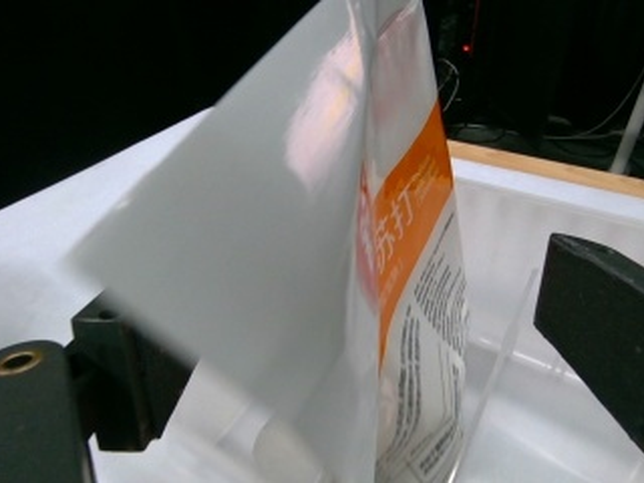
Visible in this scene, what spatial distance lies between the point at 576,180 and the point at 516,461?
0.944 feet

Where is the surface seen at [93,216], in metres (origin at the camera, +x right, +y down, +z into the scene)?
(-0.191, -0.021, 0.371)

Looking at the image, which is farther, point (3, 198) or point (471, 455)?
point (3, 198)

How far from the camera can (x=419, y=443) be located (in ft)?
0.507

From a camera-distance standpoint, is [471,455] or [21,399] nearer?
[21,399]

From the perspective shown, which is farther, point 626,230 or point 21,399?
point 626,230

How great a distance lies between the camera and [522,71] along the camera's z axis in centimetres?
153.7

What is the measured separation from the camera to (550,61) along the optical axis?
4.491 ft

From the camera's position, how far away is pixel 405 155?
0.126 metres

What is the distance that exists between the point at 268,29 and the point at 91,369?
58.00 inches

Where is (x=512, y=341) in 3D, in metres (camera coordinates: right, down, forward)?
(0.098, 0.051, 0.222)

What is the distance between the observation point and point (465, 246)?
0.211 m

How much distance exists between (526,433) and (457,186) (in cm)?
11.8

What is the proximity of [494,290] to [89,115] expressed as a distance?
1093 millimetres

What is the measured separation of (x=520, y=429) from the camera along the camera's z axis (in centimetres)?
19.8

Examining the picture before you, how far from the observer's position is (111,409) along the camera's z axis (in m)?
0.075

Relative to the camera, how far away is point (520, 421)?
0.201m
